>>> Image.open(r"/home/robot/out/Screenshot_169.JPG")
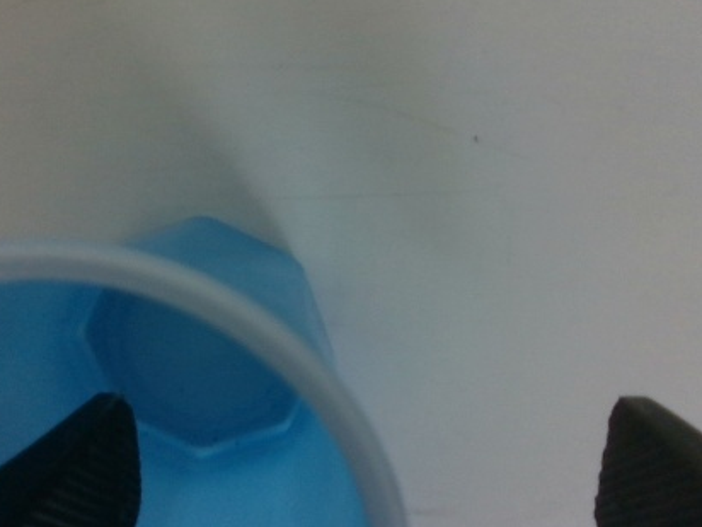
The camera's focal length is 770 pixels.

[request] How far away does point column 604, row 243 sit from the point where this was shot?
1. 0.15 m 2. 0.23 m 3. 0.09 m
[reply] 1.
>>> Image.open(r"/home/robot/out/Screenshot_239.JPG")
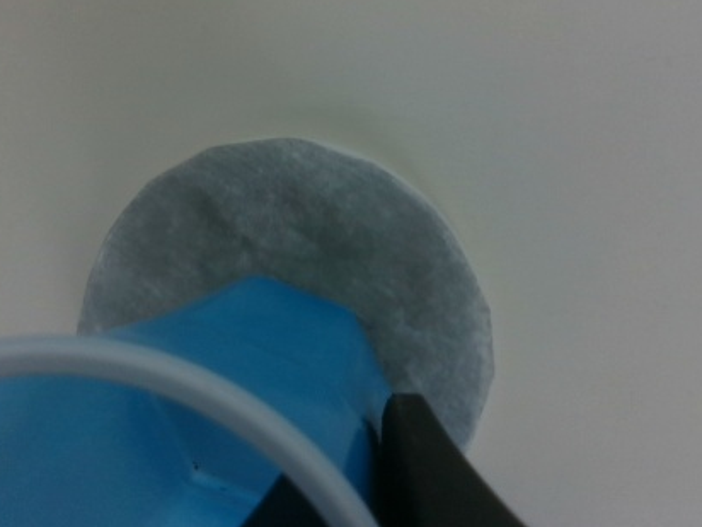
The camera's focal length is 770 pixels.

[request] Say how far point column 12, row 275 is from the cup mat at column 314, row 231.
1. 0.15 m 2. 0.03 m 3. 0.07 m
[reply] 3.
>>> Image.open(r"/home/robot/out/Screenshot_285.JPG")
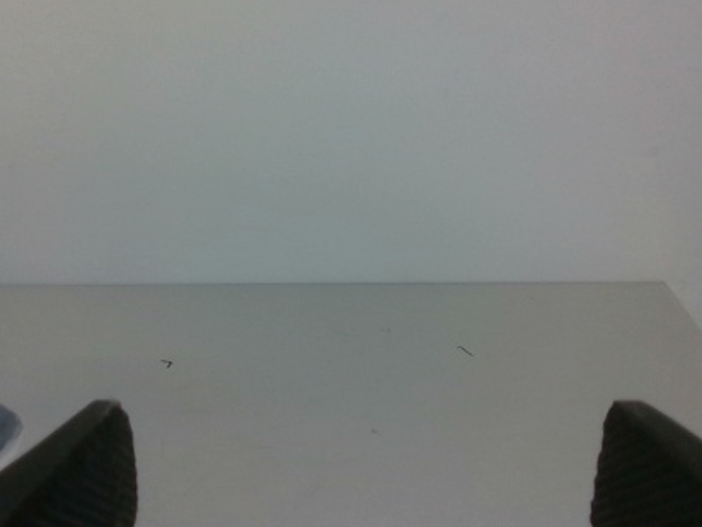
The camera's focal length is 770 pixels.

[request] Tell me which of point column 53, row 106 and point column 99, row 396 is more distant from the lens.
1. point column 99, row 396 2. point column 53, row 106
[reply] 2.
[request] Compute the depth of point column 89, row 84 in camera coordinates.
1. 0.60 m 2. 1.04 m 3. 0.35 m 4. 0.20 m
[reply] 1.
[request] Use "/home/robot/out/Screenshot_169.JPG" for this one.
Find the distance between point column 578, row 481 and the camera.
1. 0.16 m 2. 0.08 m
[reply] 1.
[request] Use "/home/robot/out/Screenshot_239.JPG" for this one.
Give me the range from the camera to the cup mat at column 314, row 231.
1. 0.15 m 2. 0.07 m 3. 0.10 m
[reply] 1.
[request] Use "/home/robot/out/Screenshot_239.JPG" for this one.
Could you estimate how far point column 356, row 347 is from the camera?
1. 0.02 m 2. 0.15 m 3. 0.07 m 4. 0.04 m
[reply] 2.
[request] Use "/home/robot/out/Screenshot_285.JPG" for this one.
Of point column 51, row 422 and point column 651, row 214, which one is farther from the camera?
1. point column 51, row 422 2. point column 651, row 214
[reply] 2.
